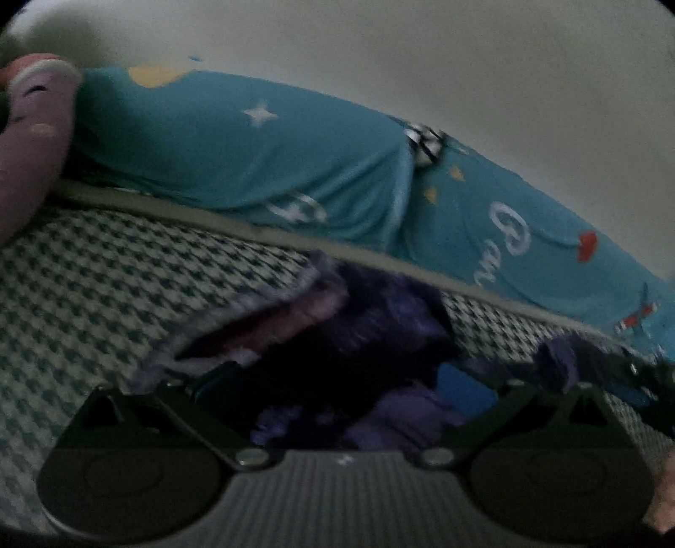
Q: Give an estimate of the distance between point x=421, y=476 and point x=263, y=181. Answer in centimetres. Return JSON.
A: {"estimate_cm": 36.1}
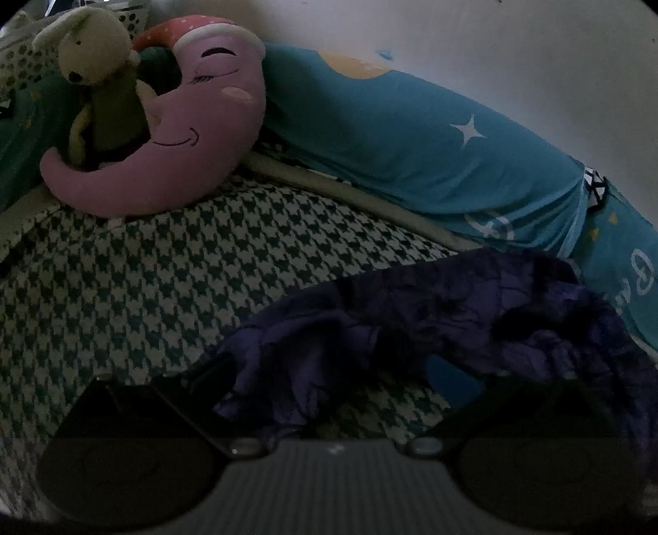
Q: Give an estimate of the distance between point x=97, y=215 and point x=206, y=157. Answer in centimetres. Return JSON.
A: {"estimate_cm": 14.3}
